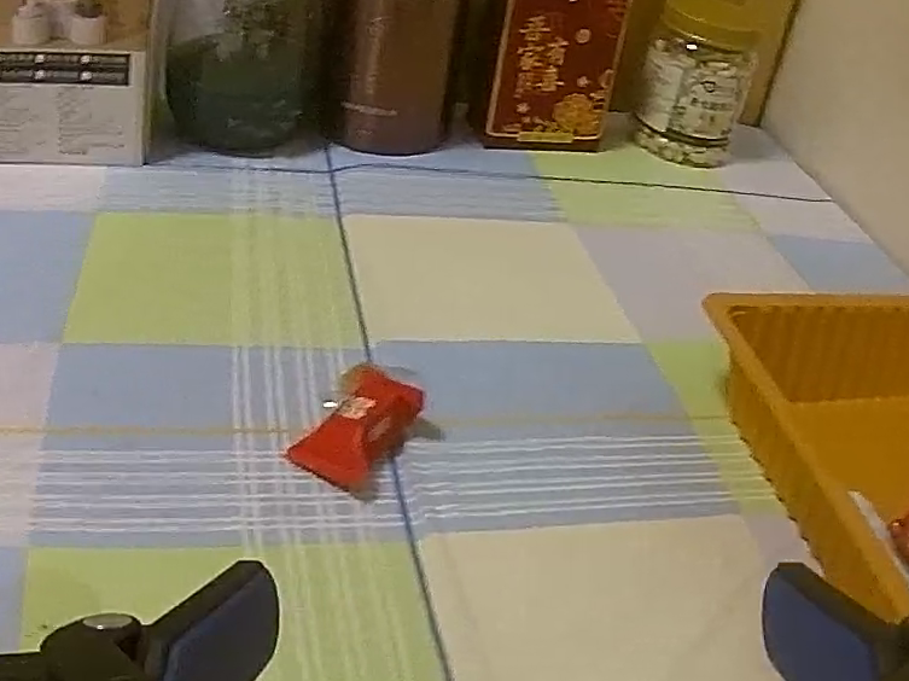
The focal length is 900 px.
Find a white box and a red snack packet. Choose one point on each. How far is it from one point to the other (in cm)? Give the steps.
White box: at (70, 28), depth ≈ 54.7 cm
Red snack packet: at (356, 429), depth ≈ 43.0 cm
Difference across the image ≈ 35.5 cm
Depth difference = 54.7 - 43.0 = 11.7 cm
Straight-line distance = sqrt(difference across the image^2 + depth difference^2) = sqrt(35.5^2 + 11.7^2) = 37.4 cm
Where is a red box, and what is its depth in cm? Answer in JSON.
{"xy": [561, 54], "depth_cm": 71.5}
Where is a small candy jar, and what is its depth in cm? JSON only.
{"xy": [698, 82], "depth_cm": 76.1}
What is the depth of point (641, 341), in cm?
57.4
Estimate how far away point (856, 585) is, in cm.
39.4
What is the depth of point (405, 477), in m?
0.442
